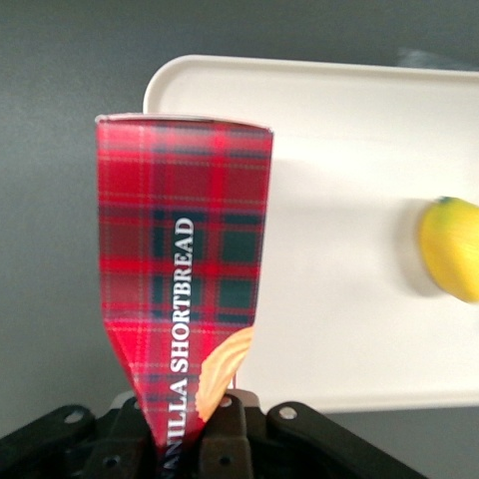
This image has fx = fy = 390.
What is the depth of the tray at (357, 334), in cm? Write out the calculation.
True span ≈ 27.2 cm
Edges: (338, 65), (338, 410)
Span in pixels = 410 - 65 = 345 px
Depth = focal length × true span / span in pixels = 390 × 27.2 / 345 = 30.7 cm
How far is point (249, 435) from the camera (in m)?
0.107
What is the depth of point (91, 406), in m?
0.303
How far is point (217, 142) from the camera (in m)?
0.087
